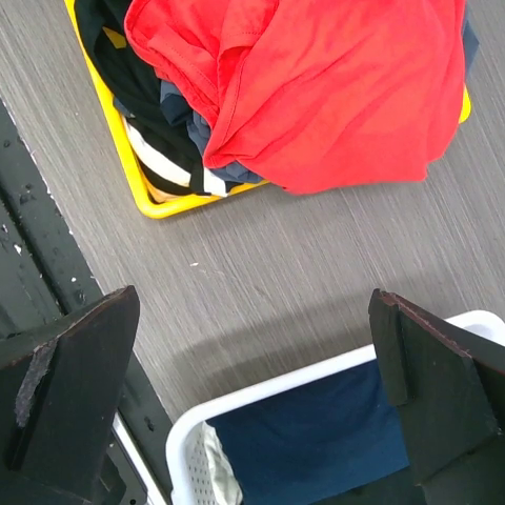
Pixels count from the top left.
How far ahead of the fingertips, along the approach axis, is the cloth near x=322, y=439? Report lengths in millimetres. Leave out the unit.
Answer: 21
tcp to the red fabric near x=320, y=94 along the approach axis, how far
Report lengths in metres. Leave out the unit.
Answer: 0.210
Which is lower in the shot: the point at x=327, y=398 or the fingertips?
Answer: The point at x=327, y=398
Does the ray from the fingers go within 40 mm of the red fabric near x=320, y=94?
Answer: No
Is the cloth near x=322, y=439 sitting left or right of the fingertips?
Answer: right
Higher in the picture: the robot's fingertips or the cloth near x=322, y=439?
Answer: The robot's fingertips
